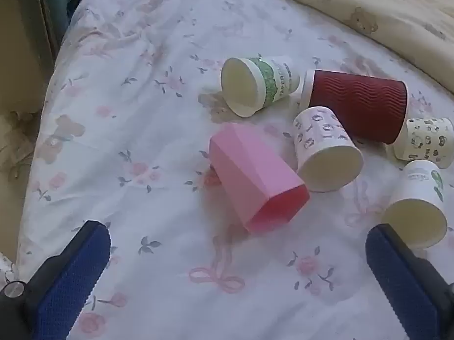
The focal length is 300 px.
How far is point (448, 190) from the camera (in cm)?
32.5
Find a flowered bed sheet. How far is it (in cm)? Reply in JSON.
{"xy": [277, 336], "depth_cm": 20.9}
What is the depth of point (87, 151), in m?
0.285
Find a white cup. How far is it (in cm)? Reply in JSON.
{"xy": [329, 158], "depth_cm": 28.0}
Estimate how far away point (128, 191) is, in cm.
27.9
